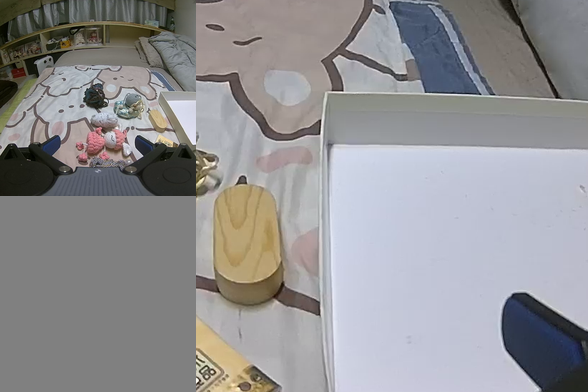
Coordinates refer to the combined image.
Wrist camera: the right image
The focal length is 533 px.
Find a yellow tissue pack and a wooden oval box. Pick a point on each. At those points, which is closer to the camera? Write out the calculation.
Yellow tissue pack: pixel (209, 389), depth: about 24.9 cm
Wooden oval box: pixel (246, 246), depth: about 33.7 cm
Compare the depths: 24.9 < 33.7
Closer: yellow tissue pack
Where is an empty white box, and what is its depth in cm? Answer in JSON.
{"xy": [488, 113], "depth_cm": 43.6}
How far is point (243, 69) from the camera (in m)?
0.53
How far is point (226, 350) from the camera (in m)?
0.27
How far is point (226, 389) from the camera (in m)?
0.25
